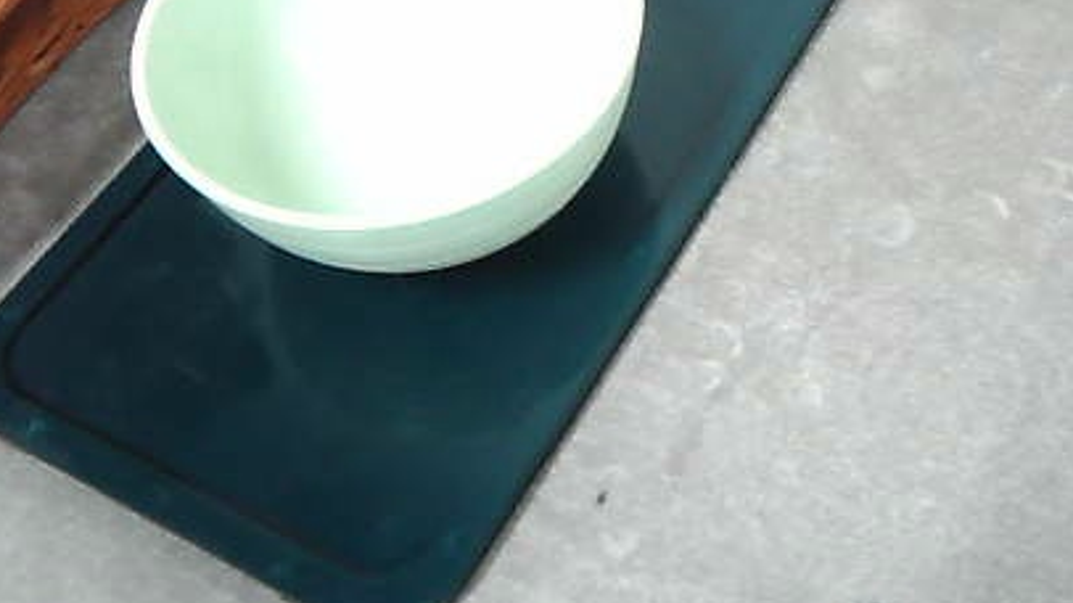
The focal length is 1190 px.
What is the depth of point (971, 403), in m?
0.317
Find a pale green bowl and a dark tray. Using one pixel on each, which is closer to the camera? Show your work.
Pale green bowl: at (387, 51), depth ≈ 36.5 cm
Dark tray: at (344, 432), depth ≈ 32.0 cm
Compare the depths: 32.0 < 36.5
Closer: dark tray
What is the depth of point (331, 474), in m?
0.314
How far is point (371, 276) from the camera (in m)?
0.345
